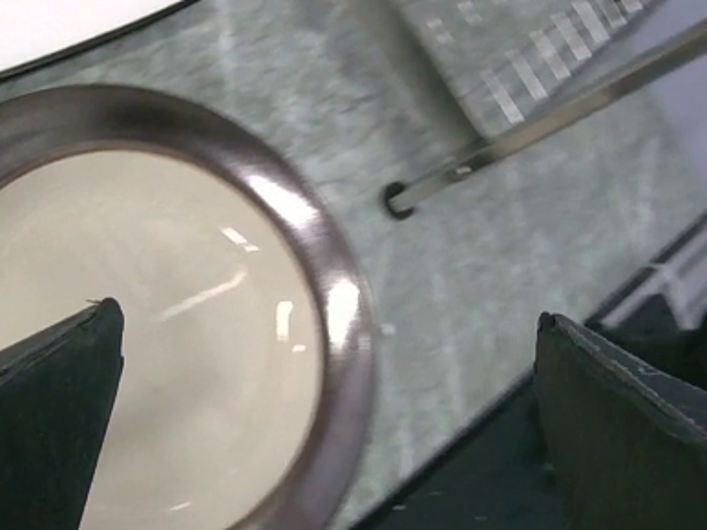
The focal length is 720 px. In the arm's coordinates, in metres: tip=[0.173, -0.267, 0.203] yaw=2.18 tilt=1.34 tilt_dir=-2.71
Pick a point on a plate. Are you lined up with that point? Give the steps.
Plate: pixel (68, 198)
Going straight down, the gripper lands at: (59, 426)
Gap right in the picture ≈ -0.018 m
Gap up in the picture ≈ 0.090 m
Picture right, in the arm's axes = (cos(yaw), sin(yaw)) = (cos(2.18), sin(2.18)) = (-0.572, 0.820)
Picture up, in the arm's axes = (-sin(yaw), cos(yaw)) = (-0.820, -0.572)
Move = gap right × picture right + gap up × picture up = -0.018 × (-0.572, 0.820) + 0.090 × (-0.820, -0.572) = (-0.064, -0.066) m
Goal = tip + move = (0.173, -0.267) + (-0.064, -0.066) = (0.109, -0.333) m
Length of the move = √((-0.064)² + (-0.066)²) = 0.092 m
Lined up (within 0.02 m)? 0.092 ≥ 0.02, so no
